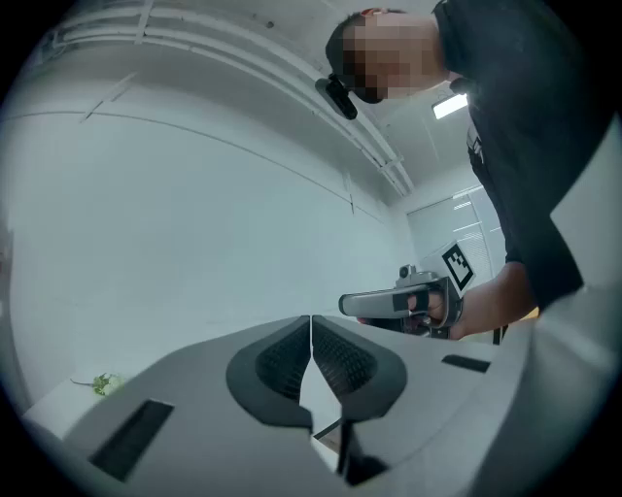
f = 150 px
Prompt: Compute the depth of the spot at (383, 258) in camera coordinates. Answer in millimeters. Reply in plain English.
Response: The depth of the spot at (383, 258) is 1830 mm.

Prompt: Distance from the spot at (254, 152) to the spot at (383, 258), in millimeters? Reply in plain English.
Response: The segment joining the spot at (383, 258) and the spot at (254, 152) has a length of 1845 mm.

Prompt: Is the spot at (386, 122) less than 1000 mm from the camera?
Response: No.

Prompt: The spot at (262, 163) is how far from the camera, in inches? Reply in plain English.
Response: In this image, the depth of the spot at (262, 163) is roughly 36.7 in.

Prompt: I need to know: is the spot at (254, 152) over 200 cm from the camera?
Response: No.

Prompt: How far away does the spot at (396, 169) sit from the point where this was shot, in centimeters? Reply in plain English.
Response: Relative to the camera, the spot at (396, 169) sits at a depth of 188.8 cm.

